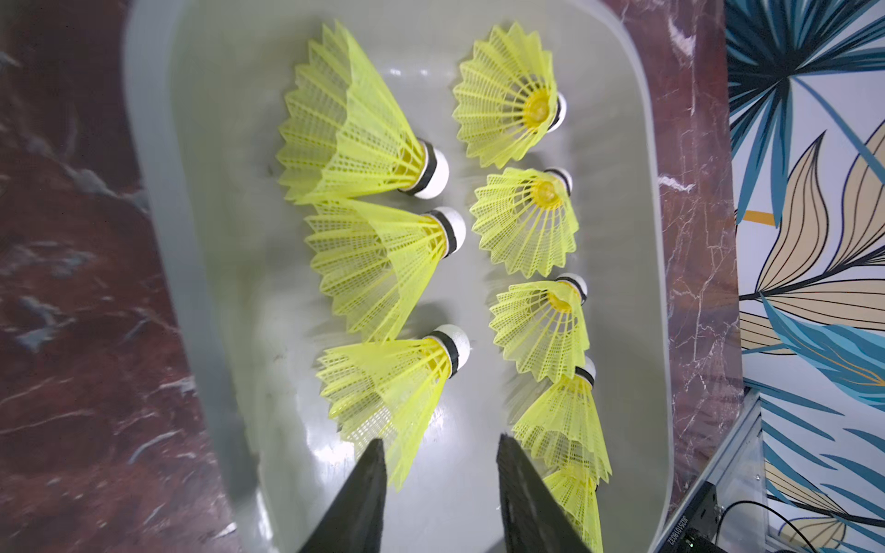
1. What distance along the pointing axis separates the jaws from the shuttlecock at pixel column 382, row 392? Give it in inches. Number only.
1.1
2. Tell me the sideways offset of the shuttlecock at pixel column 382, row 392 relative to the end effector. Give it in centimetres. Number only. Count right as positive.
-2.4
